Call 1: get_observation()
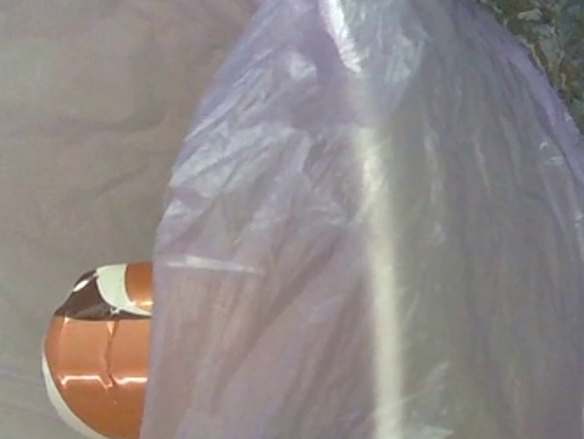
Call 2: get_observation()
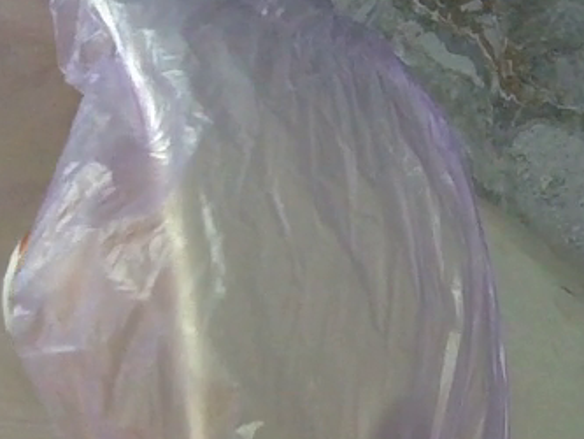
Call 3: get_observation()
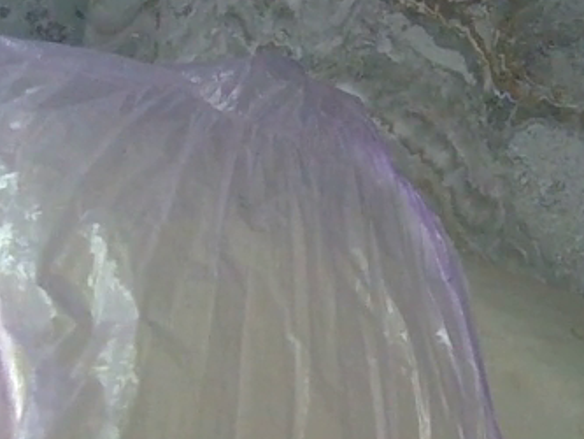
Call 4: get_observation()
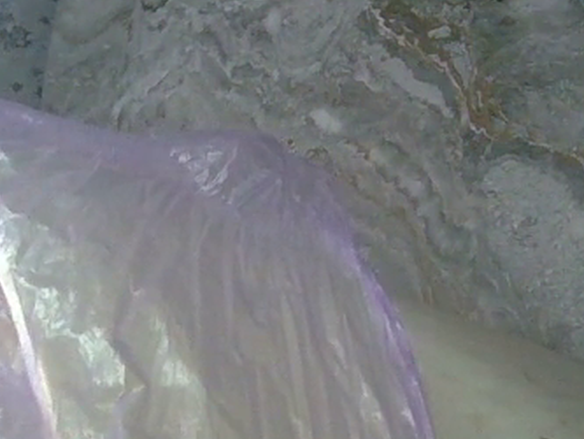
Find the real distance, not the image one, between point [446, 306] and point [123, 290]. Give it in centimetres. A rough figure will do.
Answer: I'd say 32 cm.
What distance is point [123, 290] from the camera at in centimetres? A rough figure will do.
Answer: 9 cm, roughly.
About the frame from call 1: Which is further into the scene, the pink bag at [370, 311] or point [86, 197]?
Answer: It would be point [86, 197].
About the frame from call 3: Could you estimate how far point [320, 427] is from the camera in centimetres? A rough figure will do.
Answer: It's 8 cm away.
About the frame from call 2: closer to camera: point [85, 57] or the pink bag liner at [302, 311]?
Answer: Should be the pink bag liner at [302, 311].
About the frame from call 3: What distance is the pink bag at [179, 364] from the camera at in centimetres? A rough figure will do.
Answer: Close to 7 cm.
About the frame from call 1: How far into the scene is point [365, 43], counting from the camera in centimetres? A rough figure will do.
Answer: Maybe 7 cm.
